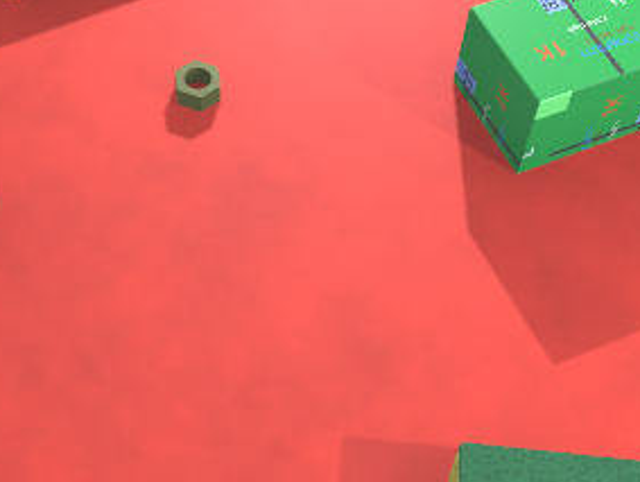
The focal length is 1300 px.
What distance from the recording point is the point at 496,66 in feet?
2.407

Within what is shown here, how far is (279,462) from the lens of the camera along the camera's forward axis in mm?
648

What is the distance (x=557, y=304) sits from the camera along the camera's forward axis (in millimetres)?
710

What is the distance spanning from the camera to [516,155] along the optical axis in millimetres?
748

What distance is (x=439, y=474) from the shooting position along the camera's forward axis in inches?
25.61

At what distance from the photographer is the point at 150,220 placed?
0.721 meters

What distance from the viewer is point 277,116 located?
76.8cm

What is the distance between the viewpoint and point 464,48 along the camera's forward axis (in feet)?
2.502
